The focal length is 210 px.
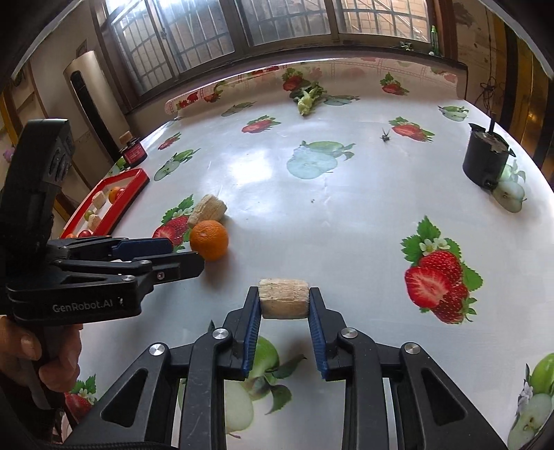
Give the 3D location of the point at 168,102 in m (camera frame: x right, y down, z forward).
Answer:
(-0.363, -0.433, 0.502)

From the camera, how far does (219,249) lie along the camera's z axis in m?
0.167

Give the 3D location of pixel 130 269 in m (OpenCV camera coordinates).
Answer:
(-0.082, 0.017, 0.093)

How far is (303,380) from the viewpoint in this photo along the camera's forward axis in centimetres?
11.0

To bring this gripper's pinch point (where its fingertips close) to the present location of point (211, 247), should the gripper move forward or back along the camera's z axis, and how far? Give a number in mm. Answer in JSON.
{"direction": "forward", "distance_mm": 34}

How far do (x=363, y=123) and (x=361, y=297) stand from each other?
284 mm

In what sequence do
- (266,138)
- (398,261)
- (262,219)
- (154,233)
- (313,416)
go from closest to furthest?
1. (313,416)
2. (398,261)
3. (262,219)
4. (154,233)
5. (266,138)

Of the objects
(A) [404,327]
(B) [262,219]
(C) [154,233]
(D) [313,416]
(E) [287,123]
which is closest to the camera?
(D) [313,416]

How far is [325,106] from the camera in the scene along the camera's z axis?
1.183 ft

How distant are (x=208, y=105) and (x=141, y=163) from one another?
0.895ft

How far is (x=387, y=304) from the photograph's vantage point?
127 millimetres

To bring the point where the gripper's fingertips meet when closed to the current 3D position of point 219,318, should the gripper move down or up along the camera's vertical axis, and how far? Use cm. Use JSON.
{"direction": "down", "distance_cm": 2.3}

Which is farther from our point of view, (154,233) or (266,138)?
(266,138)

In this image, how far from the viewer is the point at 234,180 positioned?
0.825 ft

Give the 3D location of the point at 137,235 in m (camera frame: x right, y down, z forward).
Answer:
(-0.191, -0.003, 0.233)

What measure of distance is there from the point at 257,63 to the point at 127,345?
1.449m

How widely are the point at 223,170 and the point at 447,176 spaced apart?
0.287 metres

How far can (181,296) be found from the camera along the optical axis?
0.540 ft

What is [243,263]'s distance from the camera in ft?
0.567

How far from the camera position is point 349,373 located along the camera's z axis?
0.062 m

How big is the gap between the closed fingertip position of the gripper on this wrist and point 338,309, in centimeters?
3.8

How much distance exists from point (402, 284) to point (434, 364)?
89 mm

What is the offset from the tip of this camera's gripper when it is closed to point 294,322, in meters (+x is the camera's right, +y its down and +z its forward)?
(0.007, 0.020, 0.006)

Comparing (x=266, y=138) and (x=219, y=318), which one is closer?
(x=219, y=318)

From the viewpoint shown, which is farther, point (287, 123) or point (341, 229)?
point (287, 123)

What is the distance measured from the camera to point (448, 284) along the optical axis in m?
0.121

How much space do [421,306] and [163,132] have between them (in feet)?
2.421
